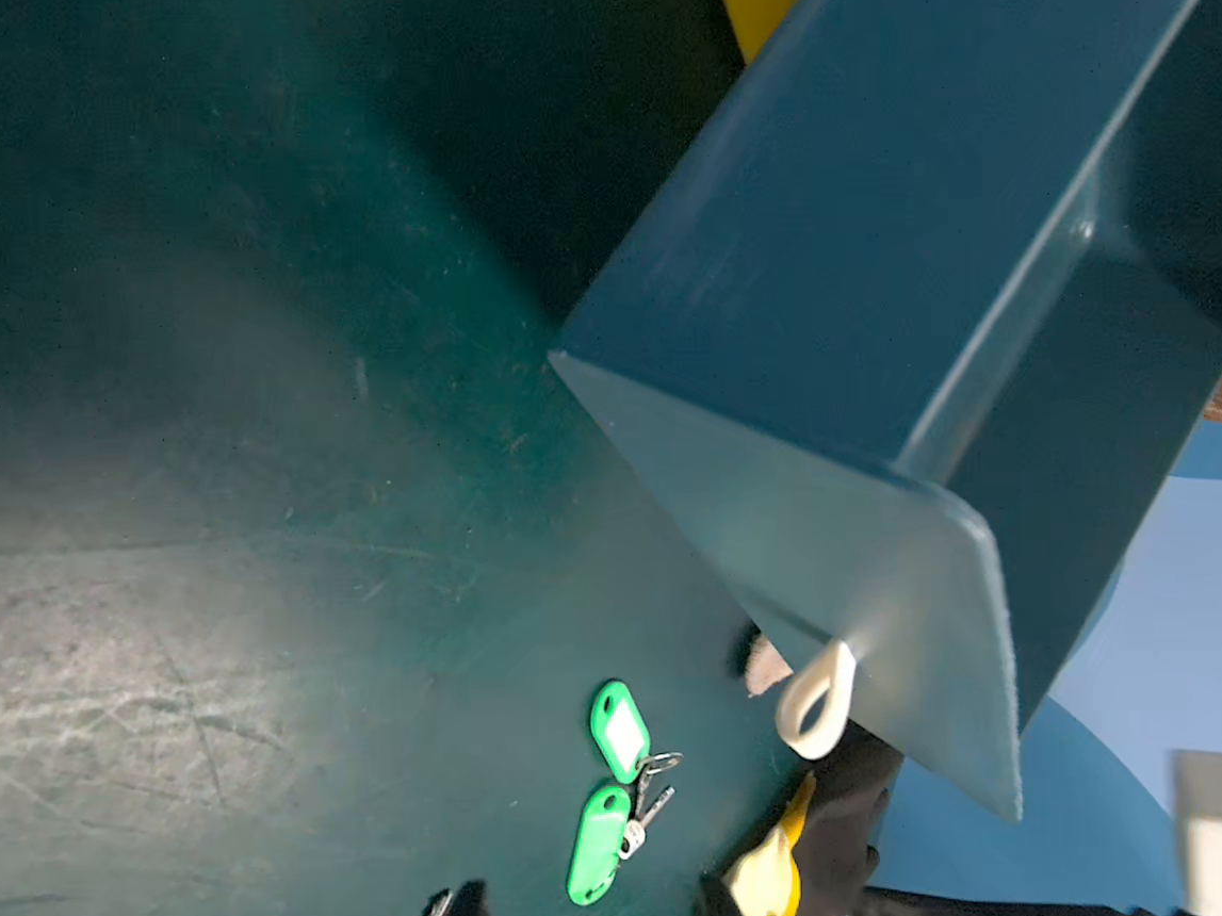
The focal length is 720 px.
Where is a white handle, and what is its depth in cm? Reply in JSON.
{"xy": [824, 684], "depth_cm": 15.3}
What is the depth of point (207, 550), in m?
0.147
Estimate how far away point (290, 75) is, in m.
0.134
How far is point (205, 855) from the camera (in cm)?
16.5
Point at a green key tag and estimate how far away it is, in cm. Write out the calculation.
Position in the image: (597, 852)
Opposite edges: (587, 904), (611, 784)
Apparent span = sqrt((611 - 587)^2 + (904 - 784)^2) = 122 px
Actual span: about 5.2 cm
Depth = focal length * actual span / apparent span = 720 * 5.2 / 122 = 30.7 cm
